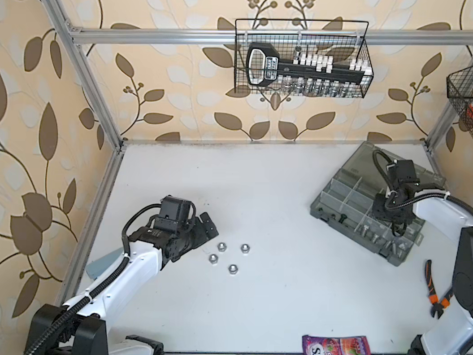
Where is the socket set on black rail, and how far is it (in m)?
(303, 74), 0.864 m
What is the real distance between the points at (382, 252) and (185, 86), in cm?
78.2
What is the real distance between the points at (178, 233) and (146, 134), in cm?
64.4
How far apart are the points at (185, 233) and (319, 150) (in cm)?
67.0
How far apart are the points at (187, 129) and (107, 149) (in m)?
0.301
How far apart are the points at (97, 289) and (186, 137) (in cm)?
83.8
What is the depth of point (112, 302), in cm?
47.3
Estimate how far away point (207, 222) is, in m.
0.808
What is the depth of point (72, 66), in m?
0.990
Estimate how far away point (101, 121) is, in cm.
116.7
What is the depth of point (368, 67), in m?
0.835
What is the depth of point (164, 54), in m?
0.993
